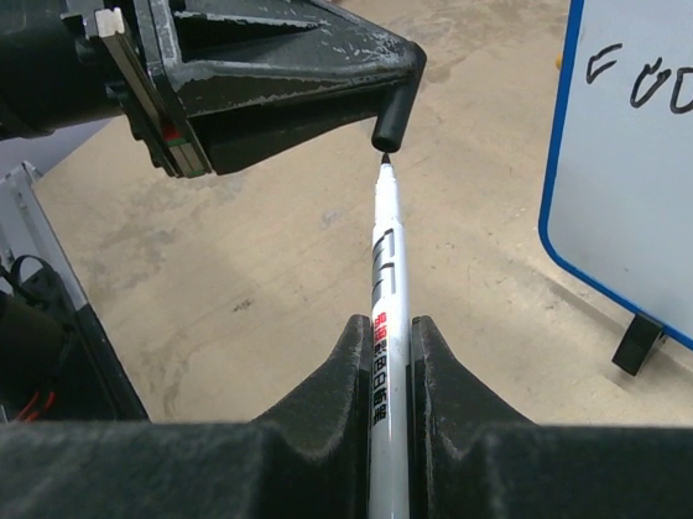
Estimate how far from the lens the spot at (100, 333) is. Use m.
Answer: Around 0.421 meters.
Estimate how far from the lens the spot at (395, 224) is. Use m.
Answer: Around 0.161 meters.
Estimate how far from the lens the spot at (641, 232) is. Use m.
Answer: Around 0.225 meters.
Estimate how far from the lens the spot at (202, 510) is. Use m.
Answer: Around 0.033 meters.
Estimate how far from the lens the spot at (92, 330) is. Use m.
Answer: Around 0.425 meters.
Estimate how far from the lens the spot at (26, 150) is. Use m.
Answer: Around 0.609 meters.
